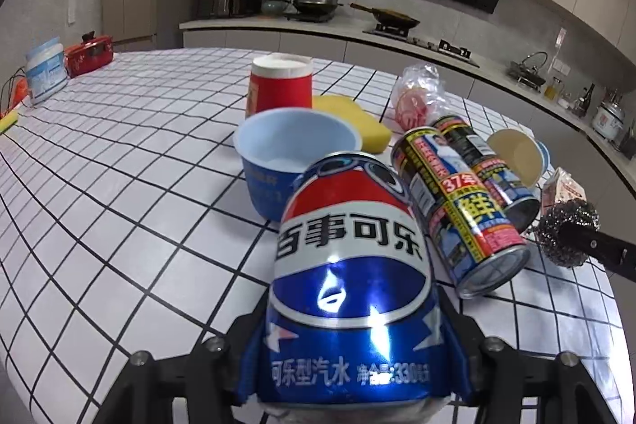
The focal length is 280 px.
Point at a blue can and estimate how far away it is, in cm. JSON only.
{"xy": [354, 336], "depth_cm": 7.3}
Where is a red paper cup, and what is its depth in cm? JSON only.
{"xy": [281, 79], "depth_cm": 19.5}
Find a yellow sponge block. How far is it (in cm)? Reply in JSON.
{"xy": [376, 136], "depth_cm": 24.2}
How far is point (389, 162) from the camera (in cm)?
25.3
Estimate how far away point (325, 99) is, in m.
0.277
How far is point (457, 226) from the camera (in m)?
0.164
